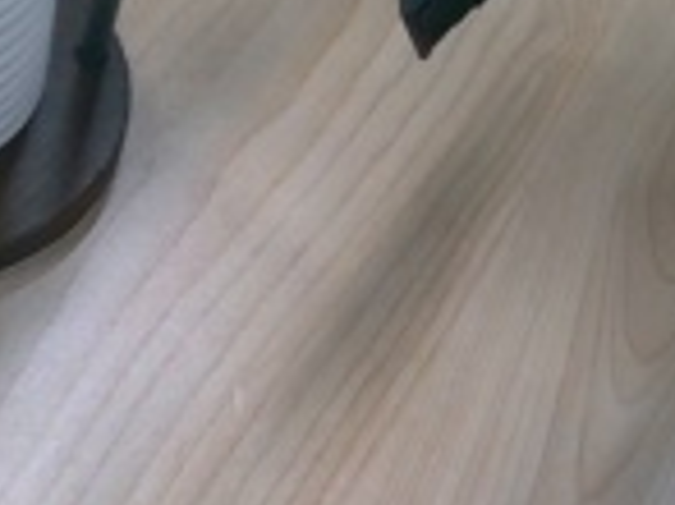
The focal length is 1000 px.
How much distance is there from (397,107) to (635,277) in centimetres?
7.8

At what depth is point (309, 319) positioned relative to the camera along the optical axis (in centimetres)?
23.5

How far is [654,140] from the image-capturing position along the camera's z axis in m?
0.312

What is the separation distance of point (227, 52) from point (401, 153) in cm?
5.4

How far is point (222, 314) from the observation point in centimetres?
22.8

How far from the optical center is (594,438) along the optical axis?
0.797 ft

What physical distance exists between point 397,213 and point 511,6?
98 mm

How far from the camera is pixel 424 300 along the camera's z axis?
250 mm

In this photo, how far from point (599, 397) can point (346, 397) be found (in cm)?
6.6

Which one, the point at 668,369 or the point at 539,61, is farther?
the point at 539,61

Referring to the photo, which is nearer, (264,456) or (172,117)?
(264,456)

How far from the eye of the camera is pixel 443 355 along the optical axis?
0.242m

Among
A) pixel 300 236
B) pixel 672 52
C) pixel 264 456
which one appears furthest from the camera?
pixel 672 52

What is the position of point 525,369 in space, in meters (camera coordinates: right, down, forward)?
(0.045, 0.029, 0.248)

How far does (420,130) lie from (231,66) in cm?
5.4

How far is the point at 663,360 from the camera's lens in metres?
0.264

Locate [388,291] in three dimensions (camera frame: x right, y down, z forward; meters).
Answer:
(0.011, 0.010, 0.247)

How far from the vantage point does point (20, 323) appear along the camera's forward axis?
0.210 metres

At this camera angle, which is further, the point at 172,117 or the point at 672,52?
the point at 672,52

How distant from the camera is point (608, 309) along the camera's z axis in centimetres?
26.8

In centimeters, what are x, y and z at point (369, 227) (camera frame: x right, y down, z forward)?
(0.7, -0.6, 25.7)

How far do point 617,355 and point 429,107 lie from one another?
3.35 inches

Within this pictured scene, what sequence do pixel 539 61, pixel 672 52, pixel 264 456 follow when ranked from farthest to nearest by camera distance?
pixel 672 52
pixel 539 61
pixel 264 456
